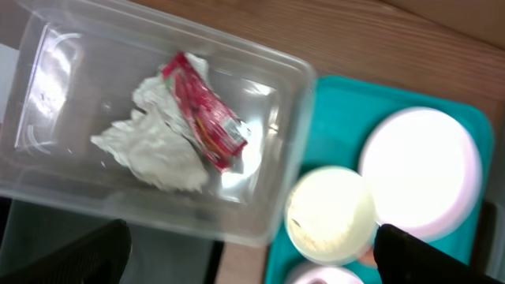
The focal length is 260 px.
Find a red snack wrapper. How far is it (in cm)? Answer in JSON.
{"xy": [215, 123], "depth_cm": 30.0}
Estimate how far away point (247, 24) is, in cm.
33.2
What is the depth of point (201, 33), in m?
0.246
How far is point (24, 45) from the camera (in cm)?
27.6
